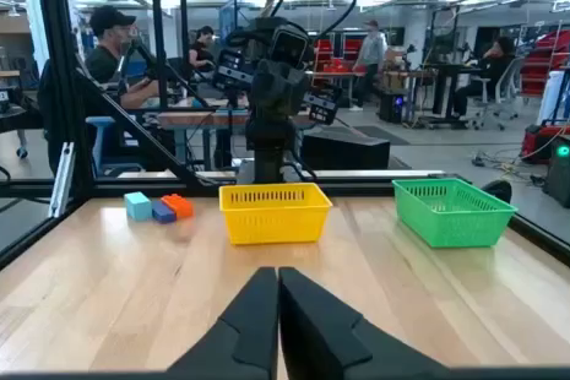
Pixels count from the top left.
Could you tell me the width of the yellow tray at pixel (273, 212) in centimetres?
13.8 centimeters
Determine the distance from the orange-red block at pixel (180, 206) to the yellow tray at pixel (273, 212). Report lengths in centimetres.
19.8 centimeters
